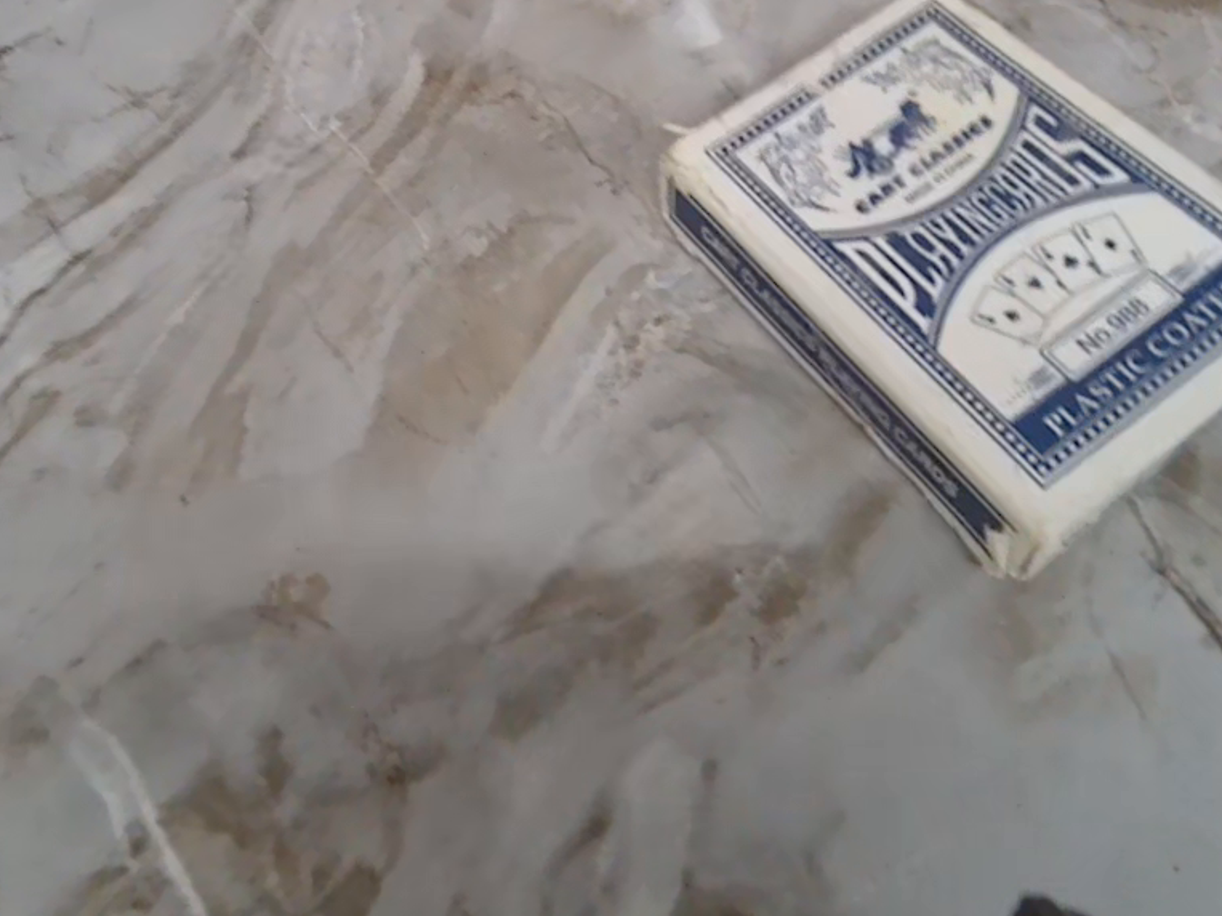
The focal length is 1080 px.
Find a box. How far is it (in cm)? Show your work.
Pixel: (1022, 287)
Edge pixels: (822, 51), (1182, 440)
Size in pixels = sqrt((1182 - 822)**2 + (440 - 51)**2) = 530 px
True size ~ 8.8 cm
Depth = focal length * true size / size in pixels = 1080 * 8.8 / 530 = 17.9 cm
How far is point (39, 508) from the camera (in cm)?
21.0
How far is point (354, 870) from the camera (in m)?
0.168
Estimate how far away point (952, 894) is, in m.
0.152
